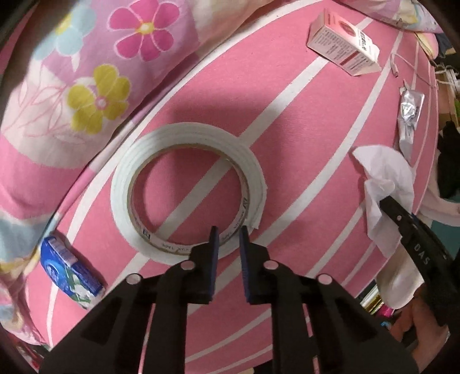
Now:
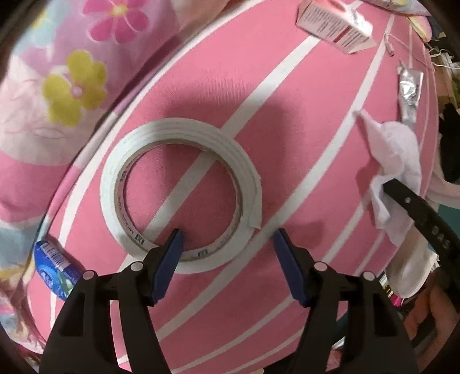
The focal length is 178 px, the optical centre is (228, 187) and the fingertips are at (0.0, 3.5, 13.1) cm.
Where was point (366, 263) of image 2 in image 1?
[356, 271]
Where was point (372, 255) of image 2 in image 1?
[363, 264]
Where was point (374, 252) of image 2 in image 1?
[365, 261]
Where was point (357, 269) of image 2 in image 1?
[348, 276]
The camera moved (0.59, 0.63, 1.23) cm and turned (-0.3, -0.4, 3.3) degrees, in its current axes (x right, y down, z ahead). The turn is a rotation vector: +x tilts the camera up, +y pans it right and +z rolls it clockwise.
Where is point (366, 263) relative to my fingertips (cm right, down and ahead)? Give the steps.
Same point in image 1: (356, 271)
Lens distortion: too large to triangulate
Depth ≈ 13.8 cm
Right of the camera ≈ 15.2 cm
Down from the camera ≈ 8.4 cm
From the fingertips = (right, down, depth) - fingertips = (15.2, 8.4, 13.8) - (0.0, 3.5, 13.1) = (15.2, 4.9, 0.7) cm
Would closing now pinch that exact spot? no
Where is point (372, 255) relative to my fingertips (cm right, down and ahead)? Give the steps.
Same point in image 1: (363, 264)
Lens distortion: too large to triangulate
Depth ≈ 13.8 cm
Right of the camera ≈ 16.1 cm
Down from the camera ≈ 7.6 cm
From the fingertips = (right, down, depth) - fingertips = (16.1, 7.6, 13.8) - (0.0, 3.5, 13.1) = (16.1, 4.1, 0.7) cm
Would closing now pinch that exact spot? no
